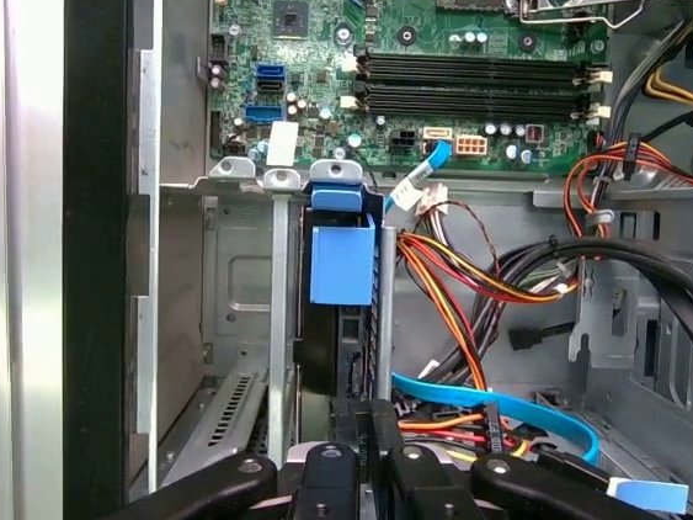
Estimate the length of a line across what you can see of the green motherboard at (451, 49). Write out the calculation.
Actual size ≈ 24.0 cm
Edge pixels: (211, 46), (604, 52)
Apparent size = sqrt((604 - 211)^2 + (52 - 46)^2) = 393 px
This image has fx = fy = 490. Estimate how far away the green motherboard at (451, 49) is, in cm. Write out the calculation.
Depth = focal length * actual size / apparent size = 490 * 24.0 / 393 = 29.9 cm
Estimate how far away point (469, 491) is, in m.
0.099
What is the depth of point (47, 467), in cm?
32.7
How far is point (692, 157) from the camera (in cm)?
31.4
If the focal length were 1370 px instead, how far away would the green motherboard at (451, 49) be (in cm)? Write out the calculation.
Depth = focal length * actual size / apparent size = 1370 * 24.0 / 393 = 83.7 cm
